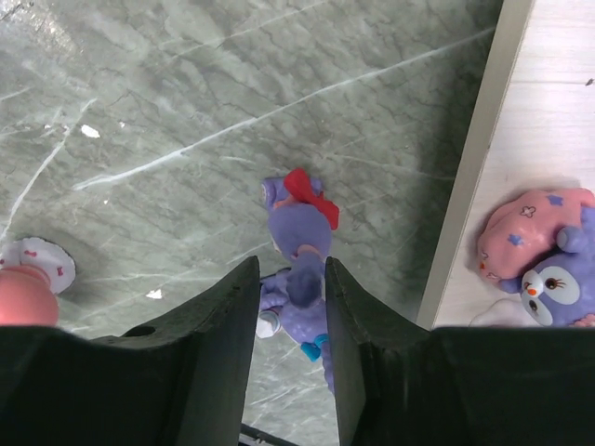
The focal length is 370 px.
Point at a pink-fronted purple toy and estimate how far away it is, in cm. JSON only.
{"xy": [522, 231], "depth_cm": 15.4}
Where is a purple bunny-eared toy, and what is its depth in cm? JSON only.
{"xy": [304, 324], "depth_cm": 20.7}
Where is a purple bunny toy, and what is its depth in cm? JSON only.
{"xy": [302, 218], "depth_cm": 17.8}
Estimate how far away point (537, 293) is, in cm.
14.9
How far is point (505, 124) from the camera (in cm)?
15.2
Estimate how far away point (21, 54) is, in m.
0.154
